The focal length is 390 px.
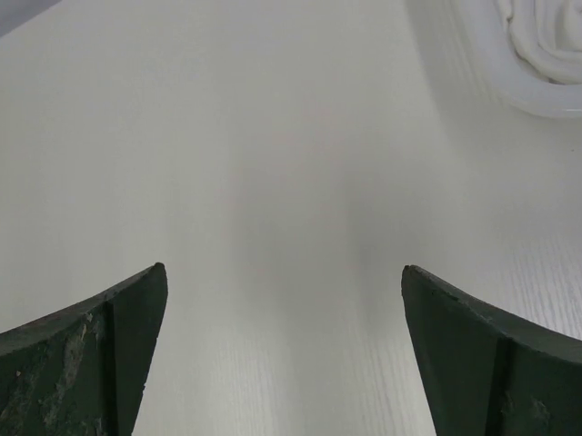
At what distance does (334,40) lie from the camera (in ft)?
1.086

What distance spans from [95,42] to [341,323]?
42.3 cm

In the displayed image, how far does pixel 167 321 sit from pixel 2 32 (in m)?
0.492

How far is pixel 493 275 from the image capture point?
0.254 m

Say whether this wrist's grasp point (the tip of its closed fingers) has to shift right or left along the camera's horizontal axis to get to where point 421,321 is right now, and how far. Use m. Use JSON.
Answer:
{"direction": "right", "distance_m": 0.045}

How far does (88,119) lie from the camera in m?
0.440

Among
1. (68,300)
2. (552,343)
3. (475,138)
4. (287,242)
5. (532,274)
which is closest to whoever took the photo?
(552,343)

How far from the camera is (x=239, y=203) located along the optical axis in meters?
0.341

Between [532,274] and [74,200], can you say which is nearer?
[532,274]

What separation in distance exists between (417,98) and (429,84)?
0.044 ft

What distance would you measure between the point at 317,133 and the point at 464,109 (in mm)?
111

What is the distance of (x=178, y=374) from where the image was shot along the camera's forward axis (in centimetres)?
33.8

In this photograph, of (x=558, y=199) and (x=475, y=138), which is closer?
(x=558, y=199)

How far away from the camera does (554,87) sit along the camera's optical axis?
25.5cm

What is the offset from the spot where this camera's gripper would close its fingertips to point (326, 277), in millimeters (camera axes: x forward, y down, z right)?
(151, 24, 29)

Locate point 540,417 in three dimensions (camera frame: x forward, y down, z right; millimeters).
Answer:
(67, 35, 44)

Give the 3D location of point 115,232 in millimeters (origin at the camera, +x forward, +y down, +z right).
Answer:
(394, 15, -175)

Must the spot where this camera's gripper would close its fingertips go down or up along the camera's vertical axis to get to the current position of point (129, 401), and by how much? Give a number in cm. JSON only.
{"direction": "down", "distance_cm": 3.2}

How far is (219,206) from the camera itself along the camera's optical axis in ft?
1.146

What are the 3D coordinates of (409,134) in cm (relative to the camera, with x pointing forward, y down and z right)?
(29.2, -6.2, 8.8)

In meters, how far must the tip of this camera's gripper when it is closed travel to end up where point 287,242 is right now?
0.168

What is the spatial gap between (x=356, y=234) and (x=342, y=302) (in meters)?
0.052

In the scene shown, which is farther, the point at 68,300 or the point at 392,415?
the point at 68,300

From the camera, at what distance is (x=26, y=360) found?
0.070 metres

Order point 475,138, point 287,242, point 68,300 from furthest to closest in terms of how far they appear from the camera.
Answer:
point 68,300
point 287,242
point 475,138

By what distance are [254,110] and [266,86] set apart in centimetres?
2.4

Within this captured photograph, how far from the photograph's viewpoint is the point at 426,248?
274mm
